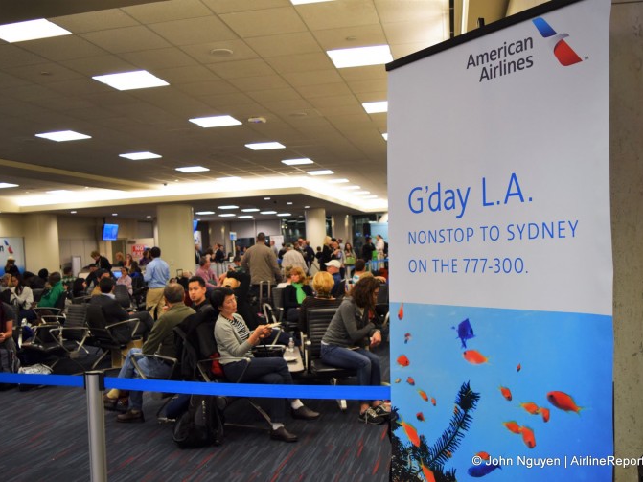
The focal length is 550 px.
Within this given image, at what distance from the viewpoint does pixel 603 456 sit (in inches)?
60.3

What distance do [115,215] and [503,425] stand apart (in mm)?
25534

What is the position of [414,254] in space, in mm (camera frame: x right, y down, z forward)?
(333, 48, 1993)

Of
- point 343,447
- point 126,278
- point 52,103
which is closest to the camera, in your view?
point 343,447

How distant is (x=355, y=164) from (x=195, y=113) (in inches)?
284

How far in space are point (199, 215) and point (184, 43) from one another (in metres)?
23.5

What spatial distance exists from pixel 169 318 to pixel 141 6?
9.00 feet

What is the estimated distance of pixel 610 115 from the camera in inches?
85.3

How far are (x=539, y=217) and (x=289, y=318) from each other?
19.6 feet

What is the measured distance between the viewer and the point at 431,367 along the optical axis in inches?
76.1

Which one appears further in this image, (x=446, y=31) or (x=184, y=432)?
(x=446, y=31)

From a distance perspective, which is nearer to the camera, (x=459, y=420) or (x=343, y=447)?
(x=459, y=420)

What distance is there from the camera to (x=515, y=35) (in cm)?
172

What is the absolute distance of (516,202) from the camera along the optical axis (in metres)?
1.71

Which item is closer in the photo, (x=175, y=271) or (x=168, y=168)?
(x=168, y=168)

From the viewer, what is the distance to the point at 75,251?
25.2 m

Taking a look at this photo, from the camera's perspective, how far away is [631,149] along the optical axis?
2.13 m

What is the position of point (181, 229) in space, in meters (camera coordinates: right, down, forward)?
(-4.93, -0.41, 19.39)

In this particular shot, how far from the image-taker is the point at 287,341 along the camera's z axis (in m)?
6.62

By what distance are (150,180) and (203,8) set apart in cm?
1199

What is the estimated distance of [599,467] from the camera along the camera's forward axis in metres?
1.54

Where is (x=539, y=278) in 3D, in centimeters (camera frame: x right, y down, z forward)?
(65, 11, 166)

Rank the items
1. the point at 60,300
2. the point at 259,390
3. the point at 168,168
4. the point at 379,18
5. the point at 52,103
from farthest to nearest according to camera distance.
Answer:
the point at 168,168 > the point at 60,300 > the point at 52,103 > the point at 379,18 > the point at 259,390
